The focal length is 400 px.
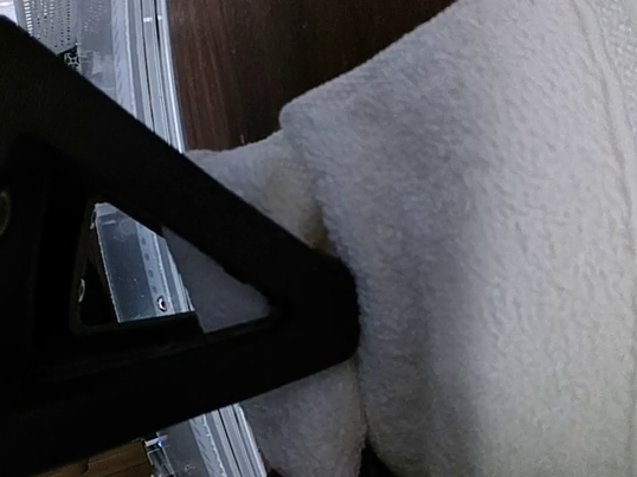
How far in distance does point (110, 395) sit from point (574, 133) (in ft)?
0.217

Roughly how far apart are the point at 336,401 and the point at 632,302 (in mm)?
54

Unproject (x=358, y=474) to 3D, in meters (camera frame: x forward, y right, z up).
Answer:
(0.073, 0.008, -0.049)

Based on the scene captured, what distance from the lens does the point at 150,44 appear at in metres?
0.185

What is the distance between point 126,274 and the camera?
0.383 metres

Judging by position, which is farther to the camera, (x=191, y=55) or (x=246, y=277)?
(x=191, y=55)

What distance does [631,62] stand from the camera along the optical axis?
0.097ft

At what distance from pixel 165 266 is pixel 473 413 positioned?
0.203 meters

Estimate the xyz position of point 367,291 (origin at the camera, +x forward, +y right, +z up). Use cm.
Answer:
(7.0, 0.9, -0.9)

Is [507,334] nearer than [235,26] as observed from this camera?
Yes

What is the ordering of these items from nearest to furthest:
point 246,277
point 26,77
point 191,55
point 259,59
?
point 26,77 → point 246,277 → point 259,59 → point 191,55

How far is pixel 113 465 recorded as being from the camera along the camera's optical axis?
1.974m

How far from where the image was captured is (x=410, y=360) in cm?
6.6

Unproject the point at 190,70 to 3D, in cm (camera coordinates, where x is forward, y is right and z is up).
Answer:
(14.8, -5.2, 6.8)

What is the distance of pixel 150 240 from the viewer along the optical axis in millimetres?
233

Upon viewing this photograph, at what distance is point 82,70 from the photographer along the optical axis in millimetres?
514

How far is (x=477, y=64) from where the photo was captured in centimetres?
4.4

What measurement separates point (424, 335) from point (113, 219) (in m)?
0.407

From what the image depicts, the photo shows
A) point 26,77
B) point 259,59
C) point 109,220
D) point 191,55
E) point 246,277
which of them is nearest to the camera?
point 26,77

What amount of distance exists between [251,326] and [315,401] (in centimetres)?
2.0

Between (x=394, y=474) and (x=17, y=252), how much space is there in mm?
81

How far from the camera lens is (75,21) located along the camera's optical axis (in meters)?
0.580

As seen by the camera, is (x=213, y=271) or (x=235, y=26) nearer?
(x=213, y=271)
